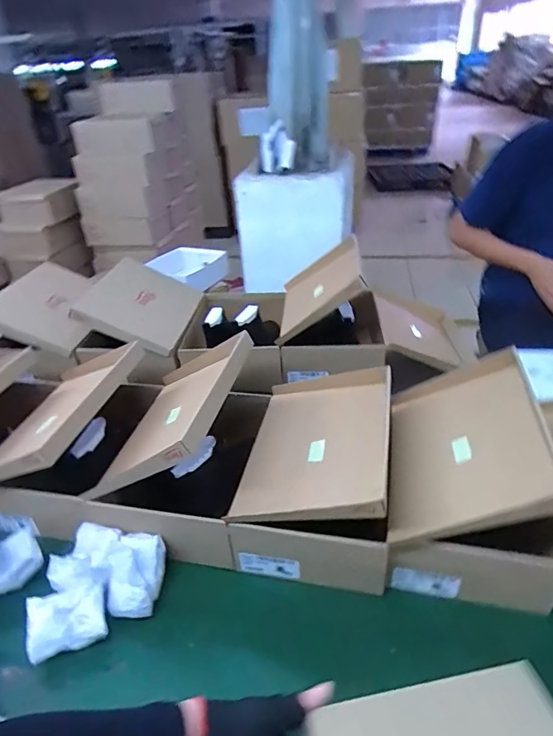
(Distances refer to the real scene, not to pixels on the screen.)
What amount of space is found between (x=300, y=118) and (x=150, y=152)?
0.989 meters

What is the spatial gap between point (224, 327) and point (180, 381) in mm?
233

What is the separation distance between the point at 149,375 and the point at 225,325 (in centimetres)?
23.0

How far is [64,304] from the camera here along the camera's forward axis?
1.282 metres

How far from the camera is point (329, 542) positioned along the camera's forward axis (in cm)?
70.9

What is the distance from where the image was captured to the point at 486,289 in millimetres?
1519

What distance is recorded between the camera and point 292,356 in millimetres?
1134

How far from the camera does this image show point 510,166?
4.379ft

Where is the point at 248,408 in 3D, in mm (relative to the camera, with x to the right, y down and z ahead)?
(-59, 88, 999)

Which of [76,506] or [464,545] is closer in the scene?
[464,545]

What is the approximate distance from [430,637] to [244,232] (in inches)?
60.35

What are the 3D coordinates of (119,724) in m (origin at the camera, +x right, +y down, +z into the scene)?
(-0.147, 0.334, 0.436)

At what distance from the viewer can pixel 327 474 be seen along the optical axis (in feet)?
2.454

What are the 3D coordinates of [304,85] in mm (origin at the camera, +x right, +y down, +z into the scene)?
(103, -1054, 1737)

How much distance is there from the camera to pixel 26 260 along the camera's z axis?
2.199 meters

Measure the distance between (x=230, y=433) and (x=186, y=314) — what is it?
53.6 centimetres

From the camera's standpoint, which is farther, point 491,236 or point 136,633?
point 491,236

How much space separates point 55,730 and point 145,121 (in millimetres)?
2419

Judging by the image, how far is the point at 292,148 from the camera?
1805 mm

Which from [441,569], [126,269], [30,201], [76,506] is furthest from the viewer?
[30,201]

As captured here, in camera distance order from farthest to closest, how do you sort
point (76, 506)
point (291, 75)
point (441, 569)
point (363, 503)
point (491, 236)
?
point (291, 75)
point (491, 236)
point (76, 506)
point (441, 569)
point (363, 503)

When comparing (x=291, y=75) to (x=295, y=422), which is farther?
(x=291, y=75)

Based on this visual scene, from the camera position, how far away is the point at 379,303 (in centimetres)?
133.0
